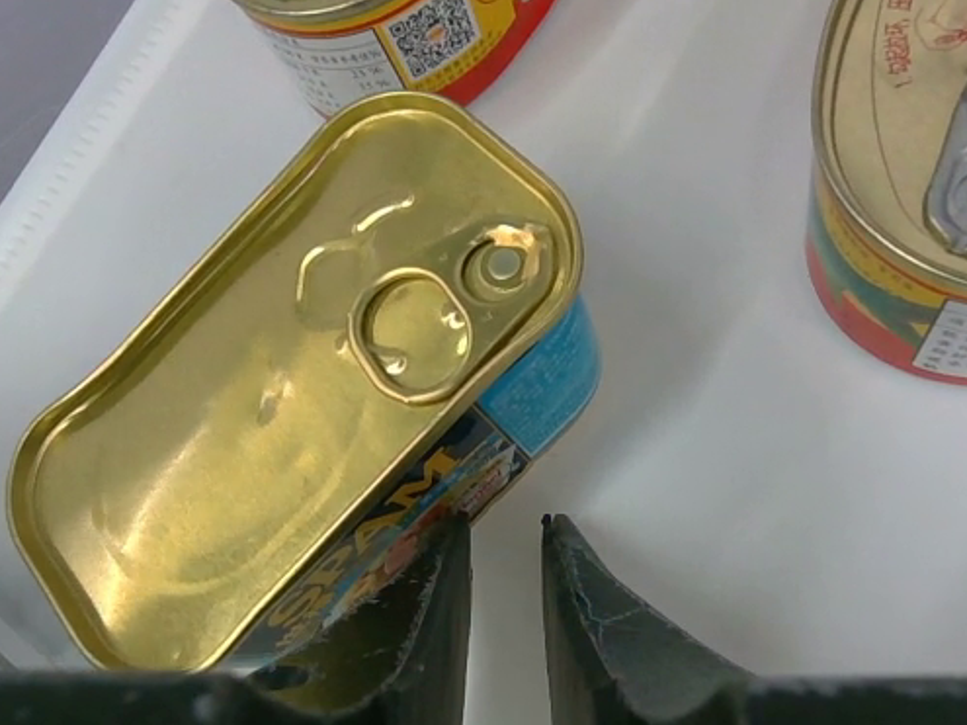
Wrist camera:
In the real world, the longest dimension of the tin at <368, 358> is about 10 cm.
A grasp on the tin at <368, 358> requires a jaw opening of about 6 cm.
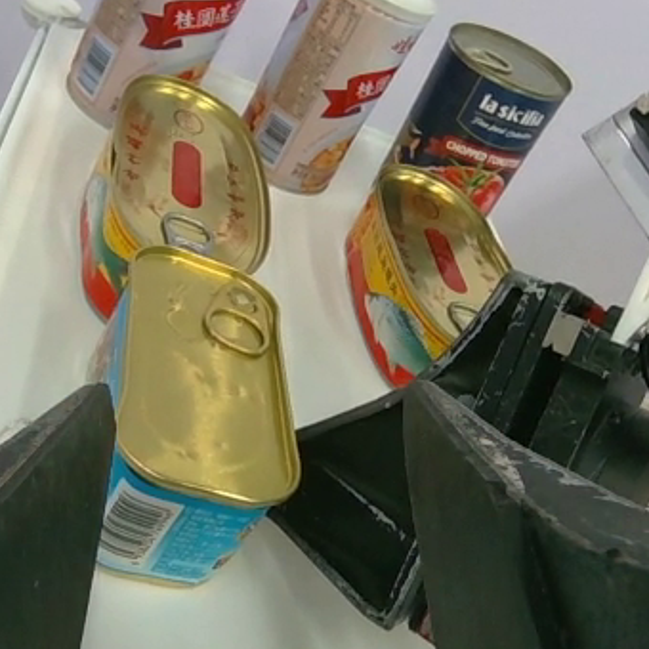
In the real world, the longest dimension of the dark can is about 10 cm.
A grasp on the dark can requires a jaw opening of about 7 cm.
